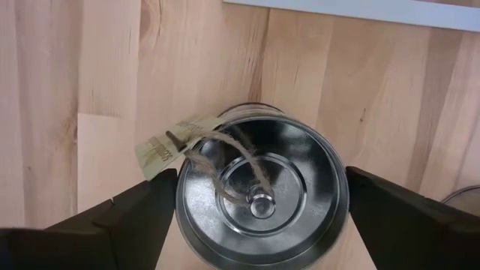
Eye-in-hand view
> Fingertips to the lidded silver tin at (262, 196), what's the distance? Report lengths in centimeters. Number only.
1.0
